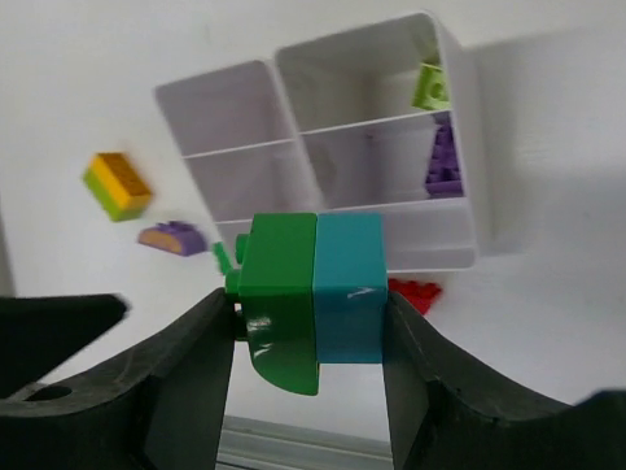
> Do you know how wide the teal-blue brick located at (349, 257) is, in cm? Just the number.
1.9
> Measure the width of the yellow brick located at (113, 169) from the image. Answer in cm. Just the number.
3.6
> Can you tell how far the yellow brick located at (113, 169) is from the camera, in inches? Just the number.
20.4
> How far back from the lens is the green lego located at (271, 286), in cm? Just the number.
12.9
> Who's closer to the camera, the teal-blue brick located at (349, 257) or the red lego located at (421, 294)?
teal-blue brick
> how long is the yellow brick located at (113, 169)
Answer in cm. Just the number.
7.0
